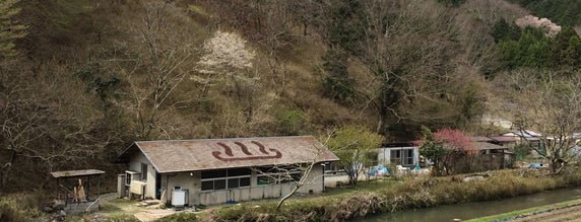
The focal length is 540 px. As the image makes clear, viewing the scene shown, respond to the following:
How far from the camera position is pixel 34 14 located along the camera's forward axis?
31334mm

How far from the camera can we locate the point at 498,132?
4268 centimetres

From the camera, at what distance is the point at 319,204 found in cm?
2091

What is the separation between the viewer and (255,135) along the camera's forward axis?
2979cm

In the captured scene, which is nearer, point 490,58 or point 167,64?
point 167,64

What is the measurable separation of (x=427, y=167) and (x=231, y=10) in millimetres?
22276

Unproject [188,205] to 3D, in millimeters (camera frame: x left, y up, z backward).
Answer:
(3982, -3689, -21205)

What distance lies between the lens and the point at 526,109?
3815cm

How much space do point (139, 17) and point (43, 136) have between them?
17780 mm

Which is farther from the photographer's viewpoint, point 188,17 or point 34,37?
point 188,17

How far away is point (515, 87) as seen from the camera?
5031 cm

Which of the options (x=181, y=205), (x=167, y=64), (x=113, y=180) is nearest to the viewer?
(x=181, y=205)

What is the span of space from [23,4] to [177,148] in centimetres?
1487

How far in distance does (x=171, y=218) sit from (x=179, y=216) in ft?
0.93

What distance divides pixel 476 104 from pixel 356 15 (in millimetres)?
11877

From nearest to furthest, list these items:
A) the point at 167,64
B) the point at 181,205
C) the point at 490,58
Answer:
1. the point at 181,205
2. the point at 167,64
3. the point at 490,58

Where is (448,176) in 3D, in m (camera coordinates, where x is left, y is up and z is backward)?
(-8.08, -3.38, -27.36)

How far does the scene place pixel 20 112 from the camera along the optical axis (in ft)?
70.5

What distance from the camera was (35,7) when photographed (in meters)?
31.1

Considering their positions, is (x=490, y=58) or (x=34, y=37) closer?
(x=34, y=37)

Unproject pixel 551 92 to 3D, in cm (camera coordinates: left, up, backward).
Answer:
(-1704, 119, -3472)

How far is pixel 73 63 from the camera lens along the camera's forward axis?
1199 inches

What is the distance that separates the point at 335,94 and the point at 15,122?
23.9 m
